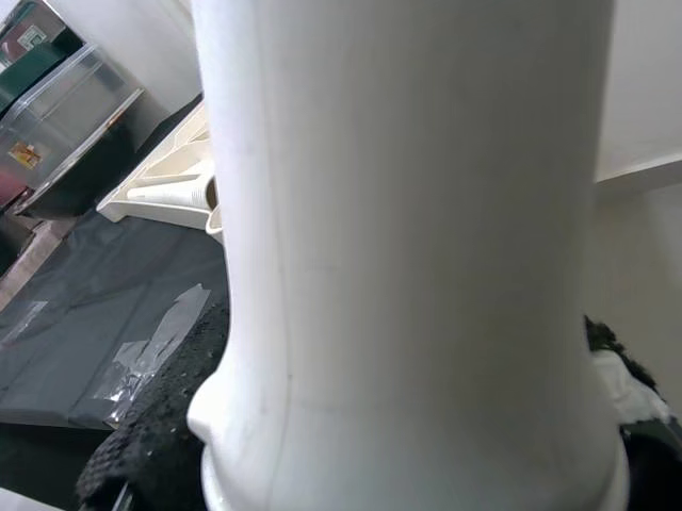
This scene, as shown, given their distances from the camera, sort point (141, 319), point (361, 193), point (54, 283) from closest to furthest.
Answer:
1. point (361, 193)
2. point (141, 319)
3. point (54, 283)

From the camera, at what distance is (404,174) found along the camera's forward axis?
0.150 ft

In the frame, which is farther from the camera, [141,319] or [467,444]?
[141,319]

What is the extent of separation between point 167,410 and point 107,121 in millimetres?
1050

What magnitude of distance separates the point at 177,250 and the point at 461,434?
1.685 feet

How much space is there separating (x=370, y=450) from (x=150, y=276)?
1.685 ft

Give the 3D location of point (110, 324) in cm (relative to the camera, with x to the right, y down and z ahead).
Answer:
(-26.2, 7.5, 49.1)

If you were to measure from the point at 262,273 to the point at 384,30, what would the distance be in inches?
1.17

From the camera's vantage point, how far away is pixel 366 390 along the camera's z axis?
1.93 inches

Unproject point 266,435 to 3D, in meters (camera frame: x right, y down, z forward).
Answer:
(-0.009, 0.021, 0.052)

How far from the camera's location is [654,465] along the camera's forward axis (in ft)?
0.190

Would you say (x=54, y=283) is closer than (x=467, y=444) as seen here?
No

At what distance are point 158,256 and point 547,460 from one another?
0.549 metres

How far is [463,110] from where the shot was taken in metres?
0.045

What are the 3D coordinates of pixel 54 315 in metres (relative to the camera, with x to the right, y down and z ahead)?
(-0.418, 0.085, 0.632)

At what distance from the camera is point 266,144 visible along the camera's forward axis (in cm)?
4.9

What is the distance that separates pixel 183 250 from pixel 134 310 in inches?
3.29

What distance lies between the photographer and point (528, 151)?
0.161 ft

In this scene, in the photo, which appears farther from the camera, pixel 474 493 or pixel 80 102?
pixel 80 102

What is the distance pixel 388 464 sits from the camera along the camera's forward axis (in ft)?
0.158

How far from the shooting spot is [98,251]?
714 millimetres

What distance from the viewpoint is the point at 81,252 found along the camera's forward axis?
77.5 cm

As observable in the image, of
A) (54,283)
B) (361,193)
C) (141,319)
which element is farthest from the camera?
(54,283)
